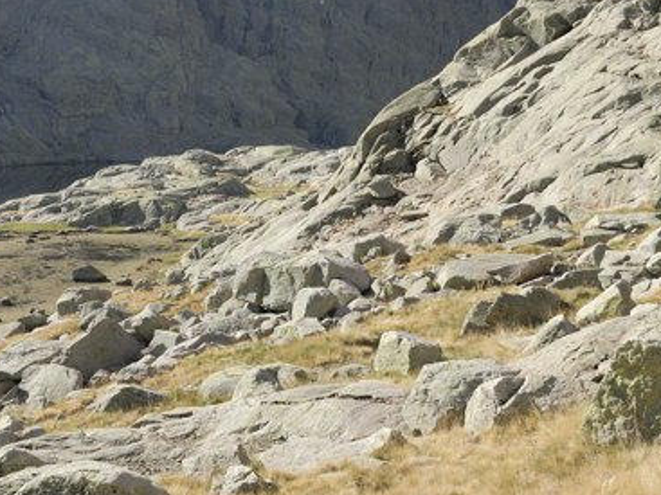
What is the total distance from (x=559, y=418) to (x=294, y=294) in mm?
19336

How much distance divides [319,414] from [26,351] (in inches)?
728

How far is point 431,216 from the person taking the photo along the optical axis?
47713mm

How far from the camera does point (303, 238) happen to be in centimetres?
5268

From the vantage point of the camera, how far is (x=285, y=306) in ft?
113

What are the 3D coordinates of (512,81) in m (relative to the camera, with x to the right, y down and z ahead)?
(10.37, -9.55, 56.77)

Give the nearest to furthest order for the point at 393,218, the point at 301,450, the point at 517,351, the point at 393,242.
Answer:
1. the point at 301,450
2. the point at 517,351
3. the point at 393,242
4. the point at 393,218

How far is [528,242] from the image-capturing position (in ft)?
114

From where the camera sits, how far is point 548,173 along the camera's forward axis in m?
43.5

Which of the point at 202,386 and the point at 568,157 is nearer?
the point at 202,386

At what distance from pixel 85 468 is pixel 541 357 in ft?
27.6

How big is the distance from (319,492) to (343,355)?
9719 millimetres

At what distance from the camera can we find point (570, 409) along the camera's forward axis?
15.8m

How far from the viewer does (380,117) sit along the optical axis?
6161cm

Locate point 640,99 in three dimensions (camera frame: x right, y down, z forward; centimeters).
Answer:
(1367, -662, 4456)

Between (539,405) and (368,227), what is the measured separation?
34228 millimetres

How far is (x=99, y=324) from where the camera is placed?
32.5 metres

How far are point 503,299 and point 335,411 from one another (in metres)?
6.53

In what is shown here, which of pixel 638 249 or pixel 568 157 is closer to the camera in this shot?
pixel 638 249

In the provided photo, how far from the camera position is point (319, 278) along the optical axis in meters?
33.9

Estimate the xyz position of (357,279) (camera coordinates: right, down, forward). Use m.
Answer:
(0.87, 1.07, 33.70)

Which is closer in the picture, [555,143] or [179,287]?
[555,143]

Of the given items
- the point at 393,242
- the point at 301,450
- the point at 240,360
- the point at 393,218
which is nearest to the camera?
the point at 301,450
